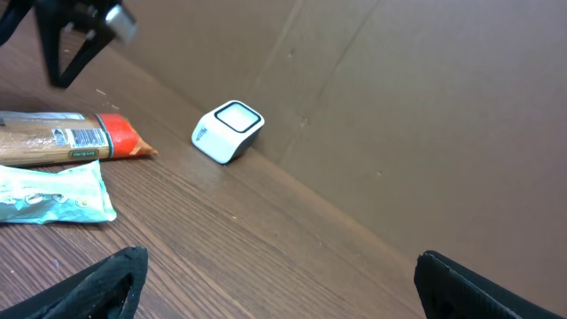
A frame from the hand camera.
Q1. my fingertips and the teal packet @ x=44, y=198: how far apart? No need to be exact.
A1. 0.27 m in a straight line.

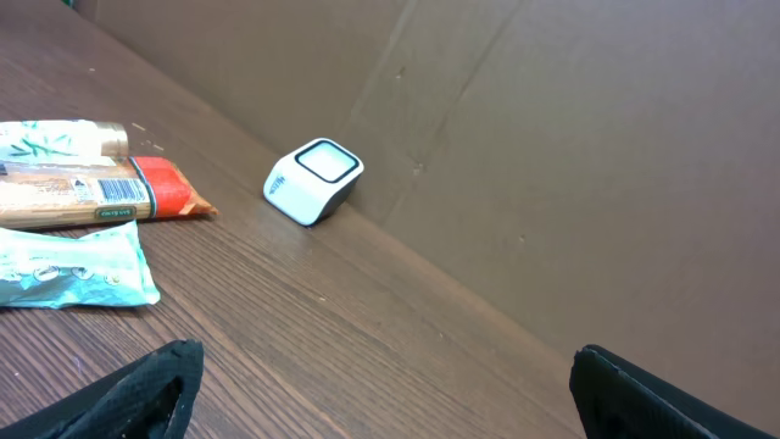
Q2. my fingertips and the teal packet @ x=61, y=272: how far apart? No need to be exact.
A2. 0.27 m in a straight line.

